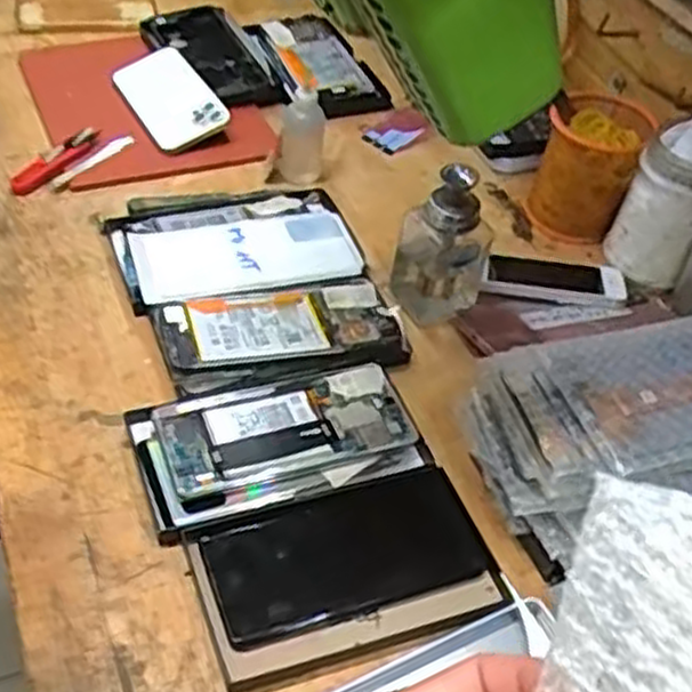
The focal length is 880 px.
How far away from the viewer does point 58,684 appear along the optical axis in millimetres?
451

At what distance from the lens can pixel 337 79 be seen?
2.829 feet

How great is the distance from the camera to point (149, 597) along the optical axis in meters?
0.49

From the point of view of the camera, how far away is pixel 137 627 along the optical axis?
47.7cm

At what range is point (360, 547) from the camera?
0.52 meters

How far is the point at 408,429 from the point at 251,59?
455mm

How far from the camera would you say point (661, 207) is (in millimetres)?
664

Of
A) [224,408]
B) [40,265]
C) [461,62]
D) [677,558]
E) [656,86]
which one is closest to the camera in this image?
[677,558]

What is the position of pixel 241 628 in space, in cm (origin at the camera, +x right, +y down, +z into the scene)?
(-5.7, 15.5, 47.9)

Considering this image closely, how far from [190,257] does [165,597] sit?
269 millimetres

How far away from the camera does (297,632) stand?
1.589ft

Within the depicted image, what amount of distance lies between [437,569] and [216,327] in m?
0.22

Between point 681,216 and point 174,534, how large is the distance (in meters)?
0.43

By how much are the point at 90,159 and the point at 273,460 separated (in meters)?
0.35

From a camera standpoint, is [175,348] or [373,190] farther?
[373,190]

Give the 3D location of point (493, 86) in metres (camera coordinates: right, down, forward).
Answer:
(0.062, -0.109, 0.372)

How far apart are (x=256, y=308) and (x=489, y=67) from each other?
0.999 ft

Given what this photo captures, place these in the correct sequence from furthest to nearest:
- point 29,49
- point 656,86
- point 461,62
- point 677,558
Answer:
1. point 29,49
2. point 656,86
3. point 461,62
4. point 677,558

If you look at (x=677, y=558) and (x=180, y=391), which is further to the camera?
(x=180, y=391)

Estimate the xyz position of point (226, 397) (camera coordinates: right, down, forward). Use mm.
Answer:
(-79, 34, 574)

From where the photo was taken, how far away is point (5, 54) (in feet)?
2.76

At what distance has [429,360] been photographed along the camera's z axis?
25.55 inches
